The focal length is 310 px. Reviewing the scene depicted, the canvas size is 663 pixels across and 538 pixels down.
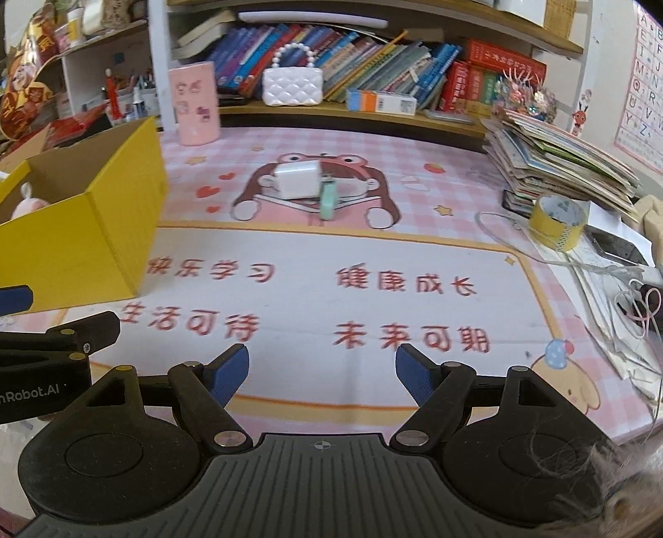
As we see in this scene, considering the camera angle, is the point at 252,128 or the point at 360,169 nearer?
the point at 360,169

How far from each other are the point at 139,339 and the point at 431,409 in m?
0.241

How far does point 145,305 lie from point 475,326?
0.297 meters

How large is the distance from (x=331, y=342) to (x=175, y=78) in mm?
520

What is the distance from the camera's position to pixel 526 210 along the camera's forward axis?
0.396 metres

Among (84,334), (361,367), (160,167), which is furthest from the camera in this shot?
(160,167)

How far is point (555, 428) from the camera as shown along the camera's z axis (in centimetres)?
4.9

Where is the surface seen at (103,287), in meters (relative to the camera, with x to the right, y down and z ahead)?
(-0.201, 0.012, 0.236)

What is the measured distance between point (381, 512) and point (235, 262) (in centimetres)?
27.9

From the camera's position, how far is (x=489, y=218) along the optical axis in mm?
373

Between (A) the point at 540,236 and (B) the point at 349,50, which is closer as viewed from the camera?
(A) the point at 540,236

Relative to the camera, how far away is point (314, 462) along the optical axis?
1.98 inches

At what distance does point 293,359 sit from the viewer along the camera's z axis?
22.4cm

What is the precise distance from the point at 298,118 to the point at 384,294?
19.70 inches

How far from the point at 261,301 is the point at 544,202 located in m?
0.403

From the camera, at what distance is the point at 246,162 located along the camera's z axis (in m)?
0.460

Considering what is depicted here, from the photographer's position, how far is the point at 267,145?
0.512m

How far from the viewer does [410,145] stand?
546 millimetres

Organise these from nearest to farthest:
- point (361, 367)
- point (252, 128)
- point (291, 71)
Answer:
1. point (361, 367)
2. point (291, 71)
3. point (252, 128)

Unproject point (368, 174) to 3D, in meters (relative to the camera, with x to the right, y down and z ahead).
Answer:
(0.071, -0.150, 0.441)

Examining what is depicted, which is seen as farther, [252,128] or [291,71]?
[252,128]

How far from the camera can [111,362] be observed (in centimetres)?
20.7

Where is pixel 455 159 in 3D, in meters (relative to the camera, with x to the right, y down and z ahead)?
(0.253, -0.216, 0.513)
